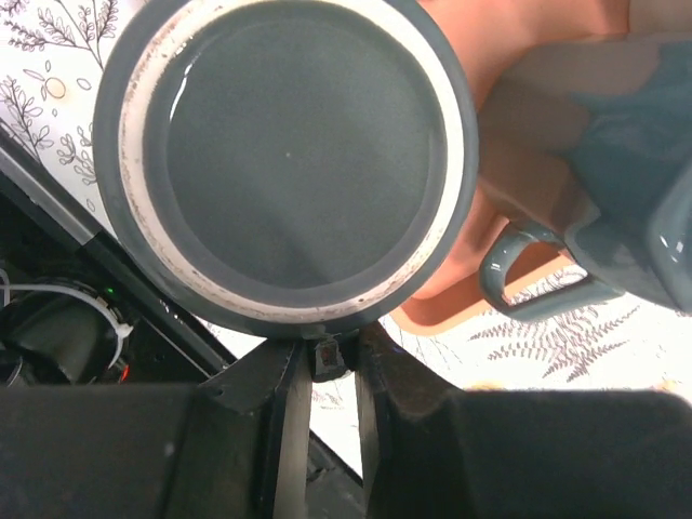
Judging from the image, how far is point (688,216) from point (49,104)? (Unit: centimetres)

~25.4 centimetres

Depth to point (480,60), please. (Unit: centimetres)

It's 18.5 centimetres away.

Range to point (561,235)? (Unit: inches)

5.4 inches, roughly.

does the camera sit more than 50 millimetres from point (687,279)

yes

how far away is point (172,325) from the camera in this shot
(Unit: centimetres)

Its depth is about 26.5 centimetres.

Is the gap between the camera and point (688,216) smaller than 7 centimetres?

no

